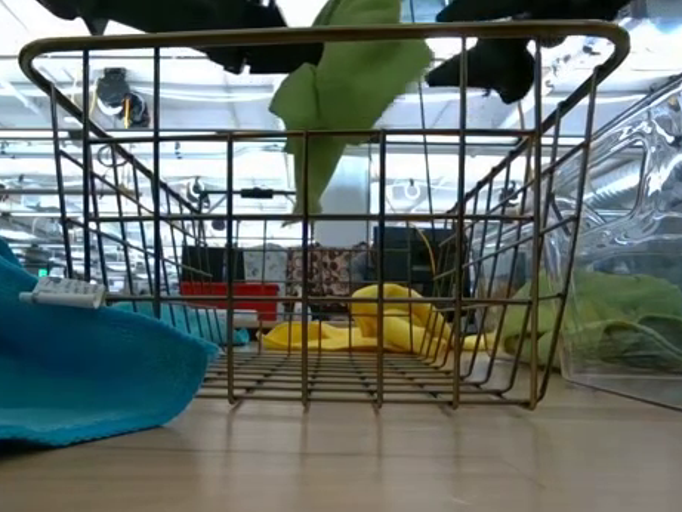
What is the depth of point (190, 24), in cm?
39.1
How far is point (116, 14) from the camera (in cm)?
40.0
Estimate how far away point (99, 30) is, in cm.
40.8
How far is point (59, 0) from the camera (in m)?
0.41
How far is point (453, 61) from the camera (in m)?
0.41
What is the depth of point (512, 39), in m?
0.41
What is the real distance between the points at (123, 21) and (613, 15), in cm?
39.6
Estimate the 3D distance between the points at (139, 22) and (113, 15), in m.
0.02
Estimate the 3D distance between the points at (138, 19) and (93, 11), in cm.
3.4
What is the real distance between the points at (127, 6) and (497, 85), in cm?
31.8
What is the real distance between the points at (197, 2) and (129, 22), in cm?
6.6
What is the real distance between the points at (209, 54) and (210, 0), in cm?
3.3
